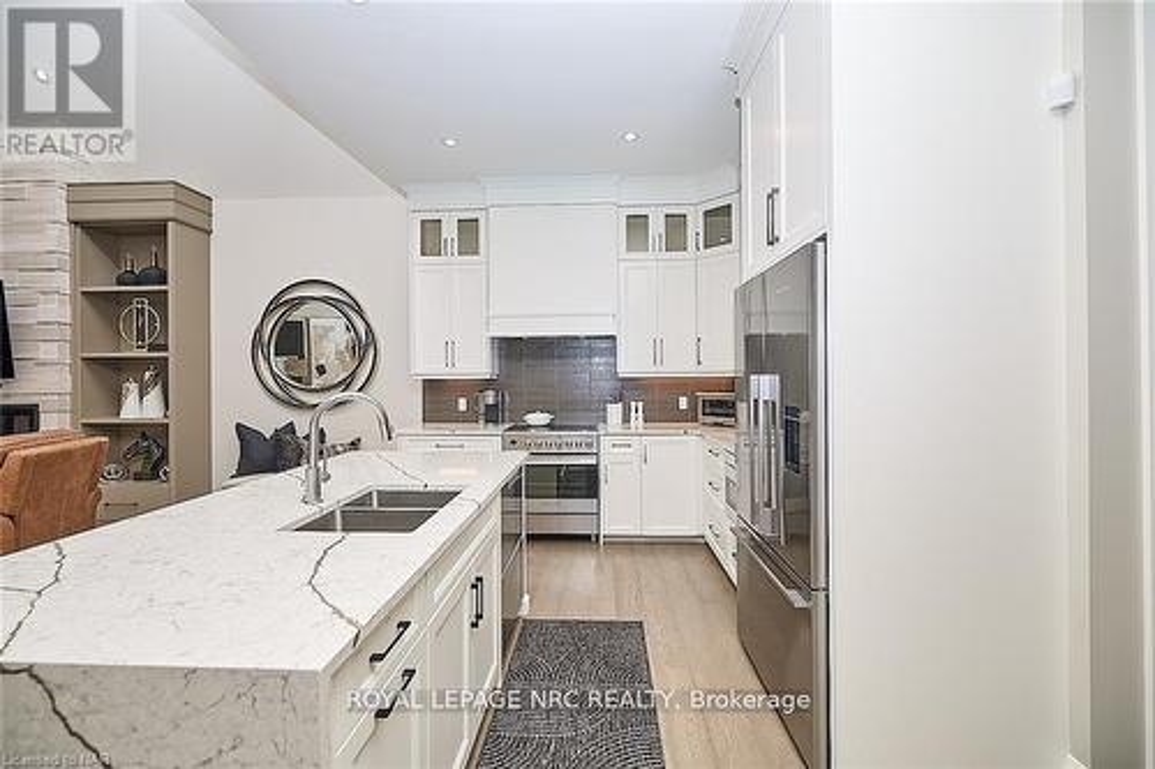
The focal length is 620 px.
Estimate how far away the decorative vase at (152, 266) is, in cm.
514.1
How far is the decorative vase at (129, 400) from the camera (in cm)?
512.9
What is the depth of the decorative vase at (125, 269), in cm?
516.0
